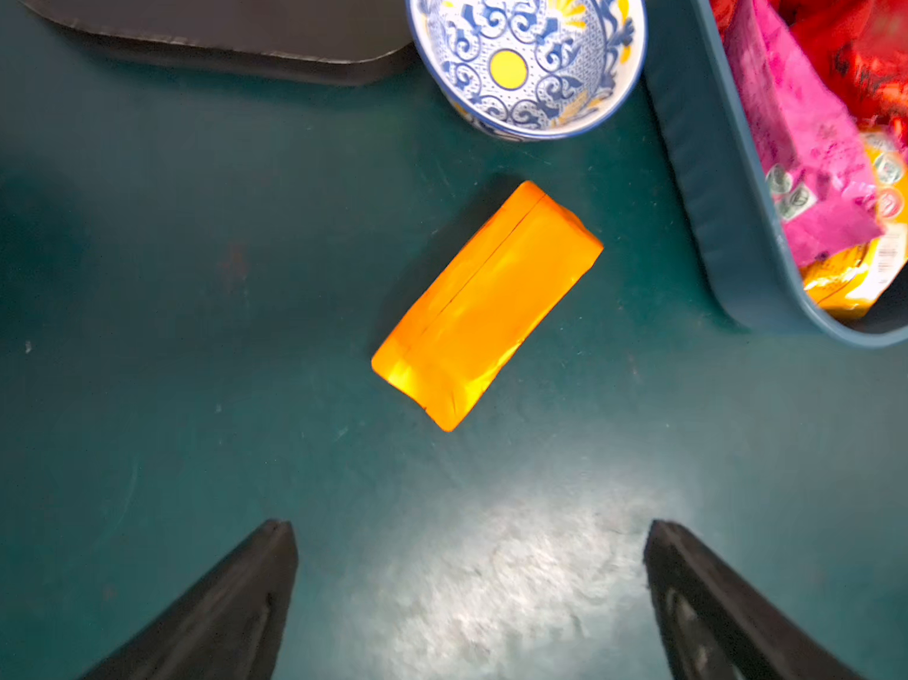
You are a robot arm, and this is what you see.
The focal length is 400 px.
Considering the red tea bag at (904, 49) and the blue storage box at (750, 292), which is farther from the gripper's fingertip position? Answer: the red tea bag
To steer the gripper away from the pink packet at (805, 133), which vertical direction in the image is correct? Answer: down
Imagine sliding the pink packet at (805, 133) to where the orange tea bag at (519, 265) is: how far left/right, up/down and forward/back does it go, by the camera's axes? Answer: 0.122 meters to the left, then 0.050 meters down, then 0.031 meters forward
